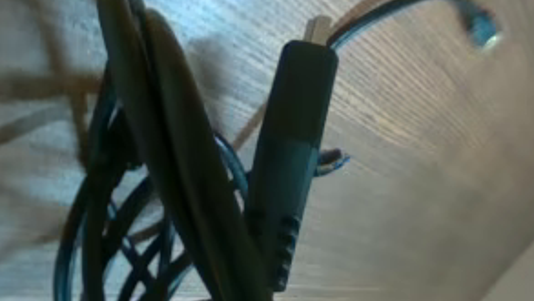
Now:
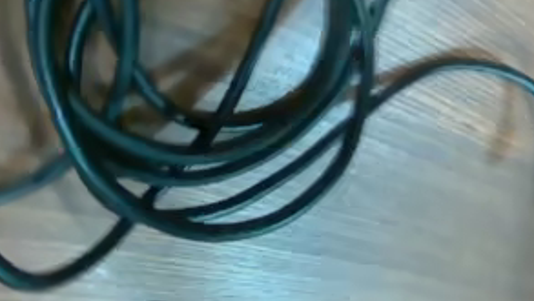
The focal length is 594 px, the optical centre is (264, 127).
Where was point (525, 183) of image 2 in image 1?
[399, 163]
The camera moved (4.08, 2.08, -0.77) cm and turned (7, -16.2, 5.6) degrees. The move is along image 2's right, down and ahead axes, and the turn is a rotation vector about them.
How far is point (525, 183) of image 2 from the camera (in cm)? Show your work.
In image 1: (399, 163)
Lens distortion: small
Corrected for the turn = (399, 163) rotated by (-7, 16.2, -5.6) degrees = (604, 222)
Disparity in x = 604 − 525 = 79 px
Pixels from centre = 604 − 264 = 340 px
Depth = (focal length × move right − pixels from centre × move ahead) / disparity = (594 × 4.08 − 340 × (-0.77)) / 79 = (2423.52 − (-261.8)) / 79 = 2685.32 / 79 = 34.0 cm
